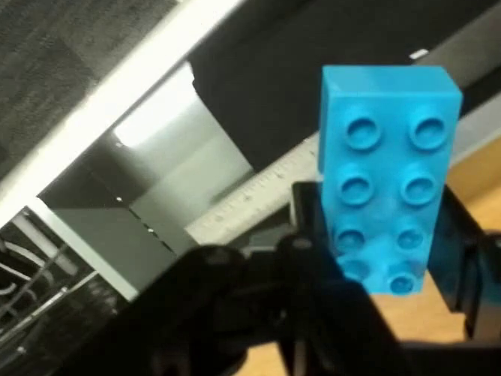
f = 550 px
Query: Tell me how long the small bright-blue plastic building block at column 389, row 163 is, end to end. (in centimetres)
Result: 6.6 cm.
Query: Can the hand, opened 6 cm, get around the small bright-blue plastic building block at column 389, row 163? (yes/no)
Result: Yes.
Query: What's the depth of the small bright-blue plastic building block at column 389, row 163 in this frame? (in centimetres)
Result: 14.4 cm.
